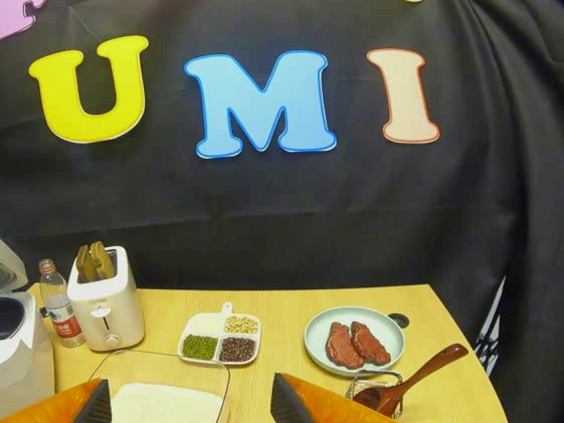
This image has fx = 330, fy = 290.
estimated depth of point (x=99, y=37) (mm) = 635
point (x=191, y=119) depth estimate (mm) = 744
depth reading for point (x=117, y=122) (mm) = 704
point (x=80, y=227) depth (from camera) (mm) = 760
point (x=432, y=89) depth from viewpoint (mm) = 793
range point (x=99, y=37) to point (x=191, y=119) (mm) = 370
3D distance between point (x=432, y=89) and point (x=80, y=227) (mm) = 1088
